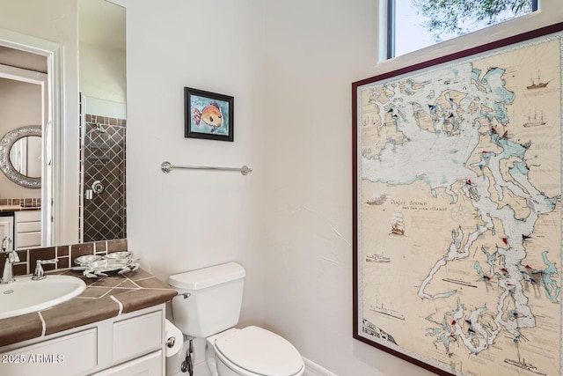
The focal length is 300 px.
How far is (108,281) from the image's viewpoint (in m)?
1.24

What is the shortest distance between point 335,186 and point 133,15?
4.52ft

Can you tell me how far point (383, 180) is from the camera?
4.76ft

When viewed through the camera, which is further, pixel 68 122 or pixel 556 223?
pixel 68 122

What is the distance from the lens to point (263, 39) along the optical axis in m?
2.08

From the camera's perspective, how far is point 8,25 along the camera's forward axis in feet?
4.12

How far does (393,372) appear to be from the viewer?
1.42 metres

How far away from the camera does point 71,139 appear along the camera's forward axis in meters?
1.40

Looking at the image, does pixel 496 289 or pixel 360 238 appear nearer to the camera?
pixel 496 289

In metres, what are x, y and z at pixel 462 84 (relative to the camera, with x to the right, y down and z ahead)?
(0.72, -0.41, 1.20)

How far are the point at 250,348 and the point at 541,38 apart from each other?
172 cm

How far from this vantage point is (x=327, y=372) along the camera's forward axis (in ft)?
5.60

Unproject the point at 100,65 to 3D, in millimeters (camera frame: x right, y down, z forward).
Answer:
(-877, -593, 1467)

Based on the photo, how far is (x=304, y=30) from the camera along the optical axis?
1822 millimetres

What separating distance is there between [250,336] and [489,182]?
133 centimetres

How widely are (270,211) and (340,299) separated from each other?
0.73 metres

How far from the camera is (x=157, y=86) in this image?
163cm

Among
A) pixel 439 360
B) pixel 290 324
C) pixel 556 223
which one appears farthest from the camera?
pixel 290 324

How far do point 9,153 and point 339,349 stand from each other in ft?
5.94

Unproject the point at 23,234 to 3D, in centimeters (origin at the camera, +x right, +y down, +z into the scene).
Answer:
(-111, 20, 129)

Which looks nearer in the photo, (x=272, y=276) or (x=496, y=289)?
(x=496, y=289)

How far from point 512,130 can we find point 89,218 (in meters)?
1.82

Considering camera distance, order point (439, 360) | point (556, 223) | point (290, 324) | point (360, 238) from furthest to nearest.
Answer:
point (290, 324)
point (360, 238)
point (439, 360)
point (556, 223)
